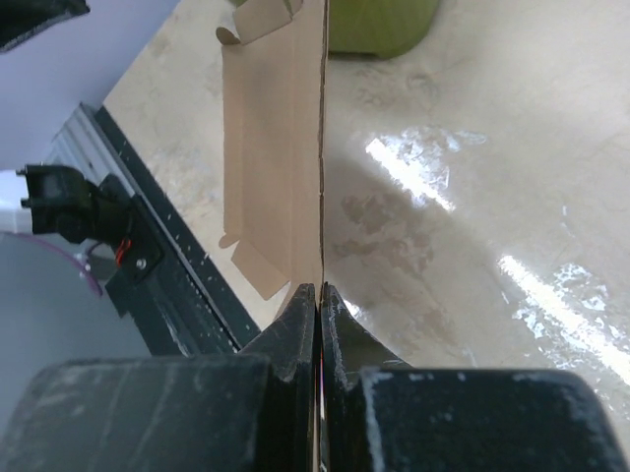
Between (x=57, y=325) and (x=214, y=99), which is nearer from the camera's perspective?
(x=214, y=99)

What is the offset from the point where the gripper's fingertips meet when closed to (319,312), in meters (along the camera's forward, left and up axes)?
(-0.039, 0.000, -0.002)

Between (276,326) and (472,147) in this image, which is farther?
(472,147)

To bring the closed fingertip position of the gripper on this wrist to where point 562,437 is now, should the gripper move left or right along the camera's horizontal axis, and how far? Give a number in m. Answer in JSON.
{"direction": "right", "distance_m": 0.020}

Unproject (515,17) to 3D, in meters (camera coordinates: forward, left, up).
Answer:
(0.415, -0.209, 0.244)

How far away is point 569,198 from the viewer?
36.2 centimetres

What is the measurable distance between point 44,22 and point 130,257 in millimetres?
421

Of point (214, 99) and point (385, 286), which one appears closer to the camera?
point (385, 286)

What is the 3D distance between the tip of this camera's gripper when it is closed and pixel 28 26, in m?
0.22

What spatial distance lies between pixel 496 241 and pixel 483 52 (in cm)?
21.3

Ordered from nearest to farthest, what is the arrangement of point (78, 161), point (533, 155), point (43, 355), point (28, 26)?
point (28, 26)
point (533, 155)
point (43, 355)
point (78, 161)

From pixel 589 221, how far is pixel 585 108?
113 millimetres

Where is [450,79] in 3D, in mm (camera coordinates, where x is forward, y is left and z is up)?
(433, -143, 183)

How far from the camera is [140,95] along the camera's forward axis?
65.6 centimetres

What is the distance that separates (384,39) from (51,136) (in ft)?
2.17

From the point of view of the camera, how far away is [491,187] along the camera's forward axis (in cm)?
39.3

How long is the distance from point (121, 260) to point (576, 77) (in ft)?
2.04

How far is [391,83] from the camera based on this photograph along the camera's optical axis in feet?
1.52

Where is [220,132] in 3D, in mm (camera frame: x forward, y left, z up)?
(563, 148, 160)

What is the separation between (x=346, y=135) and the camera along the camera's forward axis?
1.558ft

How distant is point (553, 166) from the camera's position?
373 mm

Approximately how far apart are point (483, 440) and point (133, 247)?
623 millimetres

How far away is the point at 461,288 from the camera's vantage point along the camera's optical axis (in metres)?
0.39

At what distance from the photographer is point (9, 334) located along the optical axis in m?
0.67

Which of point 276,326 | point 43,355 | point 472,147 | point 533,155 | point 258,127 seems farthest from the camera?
point 43,355

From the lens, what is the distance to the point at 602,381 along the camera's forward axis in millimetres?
326

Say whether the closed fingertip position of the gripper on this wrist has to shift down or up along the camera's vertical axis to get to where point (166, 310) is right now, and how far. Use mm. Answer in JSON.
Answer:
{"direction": "down", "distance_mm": 76}
